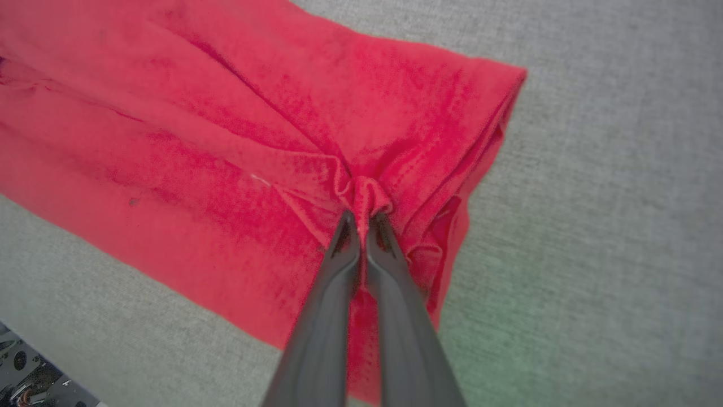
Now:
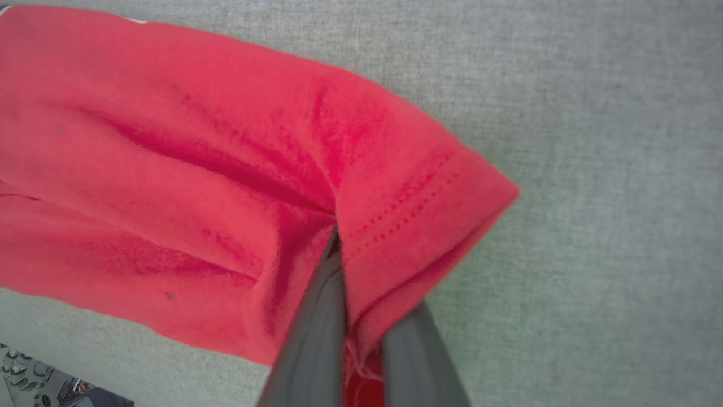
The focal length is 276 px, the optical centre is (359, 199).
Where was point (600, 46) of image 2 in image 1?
out of view
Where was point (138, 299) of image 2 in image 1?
[272, 299]
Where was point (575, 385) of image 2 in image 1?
out of view
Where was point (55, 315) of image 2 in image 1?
[119, 297]
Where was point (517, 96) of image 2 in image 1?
out of view
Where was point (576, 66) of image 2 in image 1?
out of view
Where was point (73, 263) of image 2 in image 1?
[187, 235]
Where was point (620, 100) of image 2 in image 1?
out of view
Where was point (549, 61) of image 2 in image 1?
out of view
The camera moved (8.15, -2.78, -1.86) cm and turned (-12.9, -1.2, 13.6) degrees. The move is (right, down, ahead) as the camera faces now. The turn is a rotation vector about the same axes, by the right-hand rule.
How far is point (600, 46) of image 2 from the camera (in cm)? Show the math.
Same point in image 1: out of view, so can't triangulate
Estimated depth ~ 8.9 cm
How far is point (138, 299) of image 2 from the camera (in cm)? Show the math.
Same point in image 1: (272, 299)
Lens distortion: small
Corrected for the turn = (272, 299) rotated by (12.9, 1.2, -13.6) degrees = (300, 249)
Shift in x = 300 - 138 = 162 px
Pixels from centre = 300 - 359 = -59 px
Depth = (focal length * move right - pixels from centre * move ahead) / shift = (276 * 8.15 - (-59) * (-1.86)) / 162 = (2249.4 - 109.74) / 162 = 2139.66 / 162 = 13.2 cm
